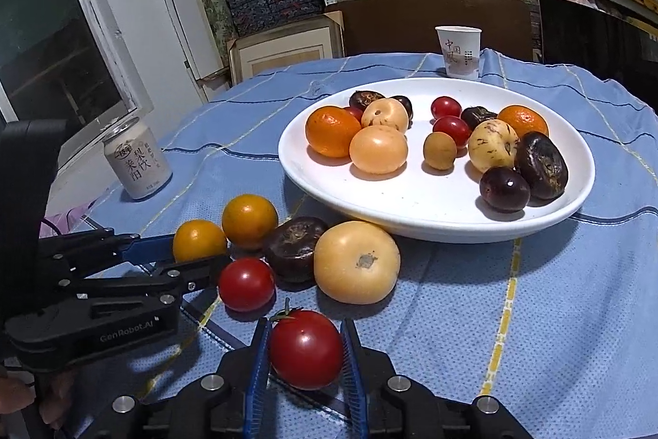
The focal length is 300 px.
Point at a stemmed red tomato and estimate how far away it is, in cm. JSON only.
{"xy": [305, 349], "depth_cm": 10.2}
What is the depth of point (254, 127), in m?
0.368
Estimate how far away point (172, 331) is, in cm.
12.5
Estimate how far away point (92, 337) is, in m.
0.093
